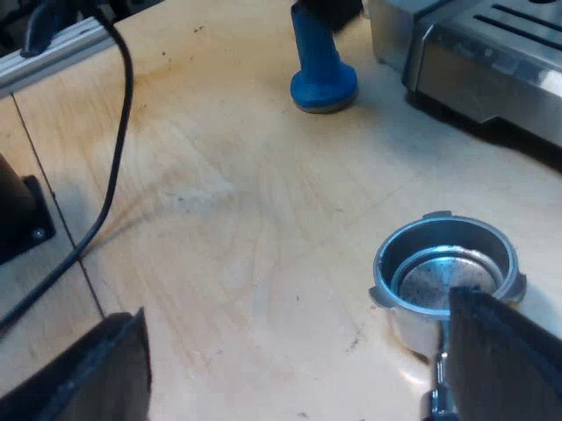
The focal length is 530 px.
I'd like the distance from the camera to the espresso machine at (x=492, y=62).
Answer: Approximately 301 mm.
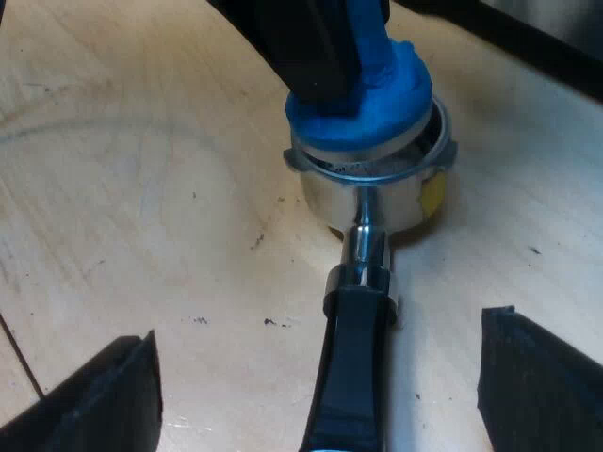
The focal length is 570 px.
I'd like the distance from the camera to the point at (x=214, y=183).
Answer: Approximately 263 mm.
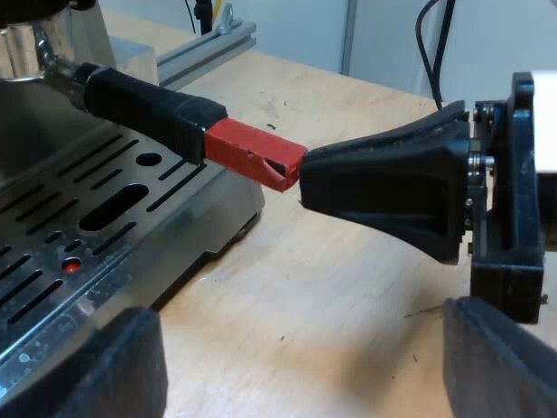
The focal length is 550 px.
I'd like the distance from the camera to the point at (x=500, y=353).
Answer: Approximately 90 mm.
